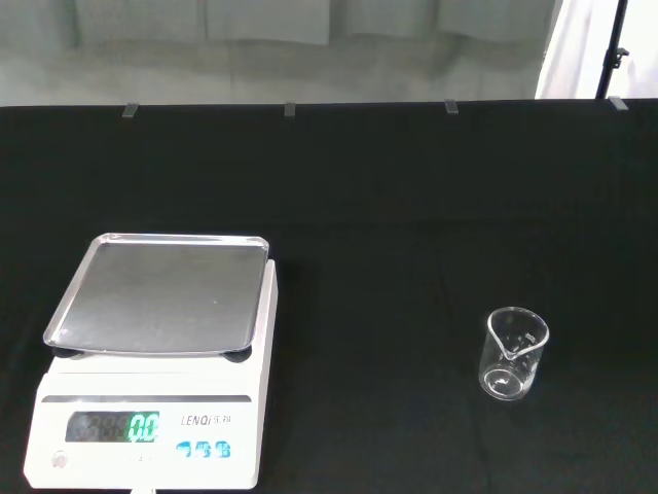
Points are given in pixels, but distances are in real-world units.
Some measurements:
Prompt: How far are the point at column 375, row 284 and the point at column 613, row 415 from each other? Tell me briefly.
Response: About 27.5 cm apart.

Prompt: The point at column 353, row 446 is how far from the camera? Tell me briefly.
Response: Roughly 56.7 cm.

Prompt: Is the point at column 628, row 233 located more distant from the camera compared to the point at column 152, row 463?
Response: yes

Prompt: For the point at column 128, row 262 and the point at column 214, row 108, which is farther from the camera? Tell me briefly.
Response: The point at column 214, row 108, by depth.

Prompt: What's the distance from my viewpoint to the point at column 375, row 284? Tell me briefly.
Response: Somewhere near 72.6 cm.

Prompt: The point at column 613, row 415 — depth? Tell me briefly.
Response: It's roughly 59.4 cm from the lens.

